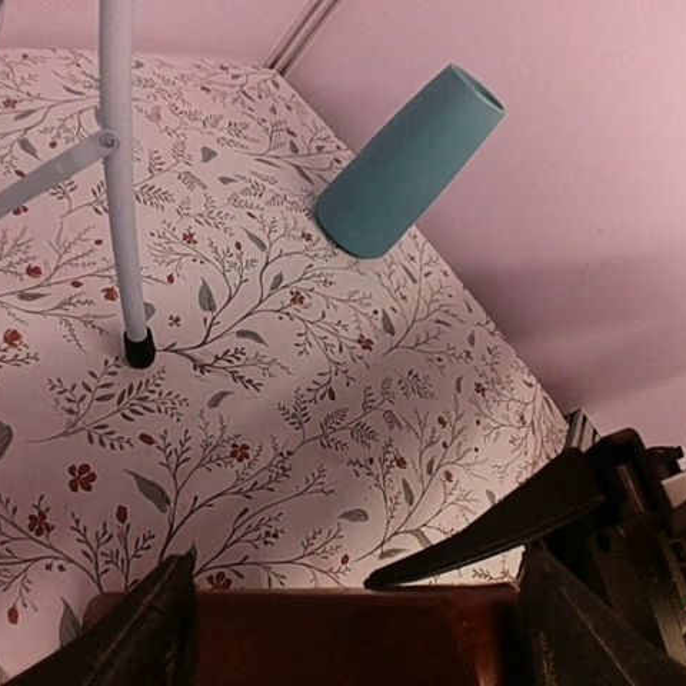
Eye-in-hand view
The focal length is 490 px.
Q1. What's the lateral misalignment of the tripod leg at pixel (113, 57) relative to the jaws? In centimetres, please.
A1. 9.0 centimetres left, roughly.

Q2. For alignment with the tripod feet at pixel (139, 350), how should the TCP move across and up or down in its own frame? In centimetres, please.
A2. Go 13.1 centimetres left and 3.9 centimetres down.

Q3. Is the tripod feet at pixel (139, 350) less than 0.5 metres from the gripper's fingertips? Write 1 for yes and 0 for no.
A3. 1

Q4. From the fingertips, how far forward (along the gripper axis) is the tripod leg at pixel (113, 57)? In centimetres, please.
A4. Approximately 11.3 centimetres.

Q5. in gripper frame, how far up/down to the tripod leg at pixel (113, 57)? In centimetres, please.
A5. It's 11.8 centimetres up.

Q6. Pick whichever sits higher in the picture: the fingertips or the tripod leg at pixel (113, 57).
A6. The tripod leg at pixel (113, 57) is higher in the picture.

